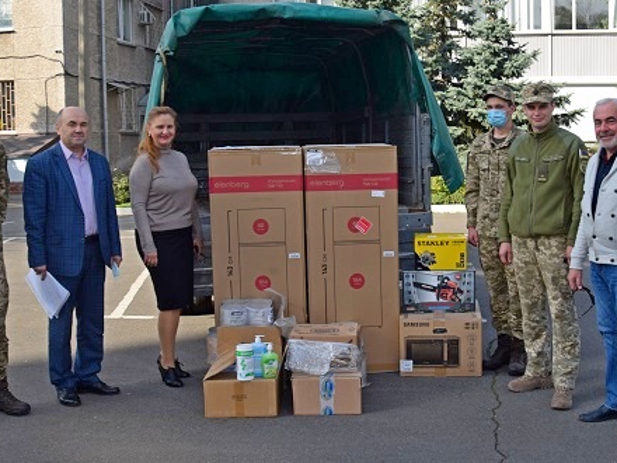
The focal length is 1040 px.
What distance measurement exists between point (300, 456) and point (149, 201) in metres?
2.34

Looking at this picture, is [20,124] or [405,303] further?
[20,124]

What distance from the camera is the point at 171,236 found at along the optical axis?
24.0ft

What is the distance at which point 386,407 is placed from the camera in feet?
22.1

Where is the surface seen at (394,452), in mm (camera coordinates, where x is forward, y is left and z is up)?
(5748, -477, -1223)

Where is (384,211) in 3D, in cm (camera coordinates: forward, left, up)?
(757, -56, 15)

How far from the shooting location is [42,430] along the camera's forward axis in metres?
6.38

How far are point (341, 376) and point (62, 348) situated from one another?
1881mm

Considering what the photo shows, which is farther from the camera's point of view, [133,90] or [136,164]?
[133,90]

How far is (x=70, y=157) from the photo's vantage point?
7006mm

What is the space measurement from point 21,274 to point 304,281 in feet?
23.0

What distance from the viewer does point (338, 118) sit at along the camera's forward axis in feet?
37.8

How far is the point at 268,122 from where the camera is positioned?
11.8 meters

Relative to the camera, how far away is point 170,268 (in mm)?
7341

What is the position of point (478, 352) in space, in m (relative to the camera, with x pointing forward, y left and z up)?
(7.50, -1.24, -0.88)

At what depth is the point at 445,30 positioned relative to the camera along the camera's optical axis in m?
25.3

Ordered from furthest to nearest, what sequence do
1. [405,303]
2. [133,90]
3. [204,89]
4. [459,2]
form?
1. [133,90]
2. [459,2]
3. [204,89]
4. [405,303]

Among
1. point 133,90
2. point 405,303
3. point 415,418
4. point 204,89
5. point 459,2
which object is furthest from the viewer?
point 133,90

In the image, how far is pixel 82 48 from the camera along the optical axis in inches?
1103

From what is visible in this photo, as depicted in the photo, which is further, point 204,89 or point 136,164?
point 204,89

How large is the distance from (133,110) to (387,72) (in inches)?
913

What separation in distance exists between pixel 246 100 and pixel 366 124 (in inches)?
78.8

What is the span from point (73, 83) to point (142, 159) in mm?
22408
